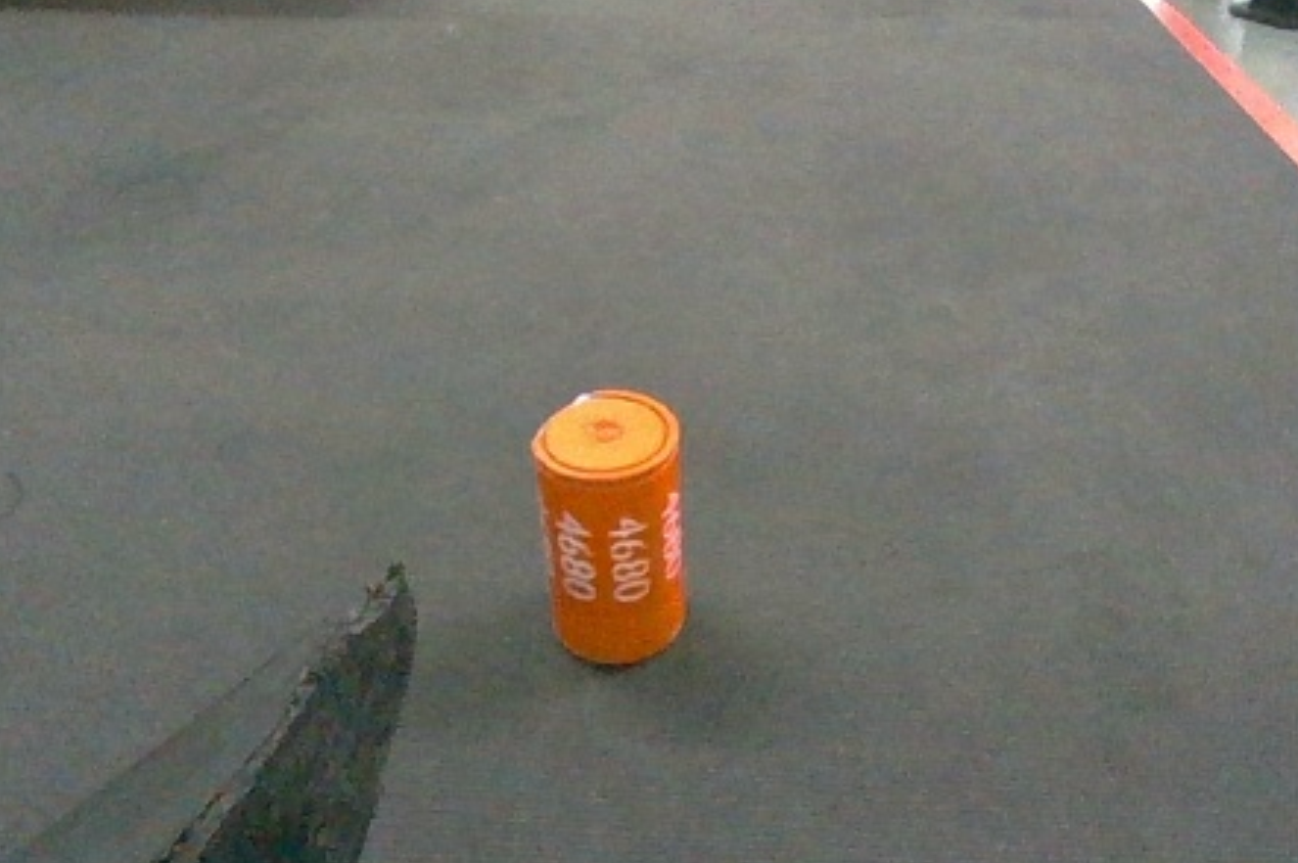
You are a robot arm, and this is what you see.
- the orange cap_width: 42 mm
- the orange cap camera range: 353 mm
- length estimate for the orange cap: 90 mm
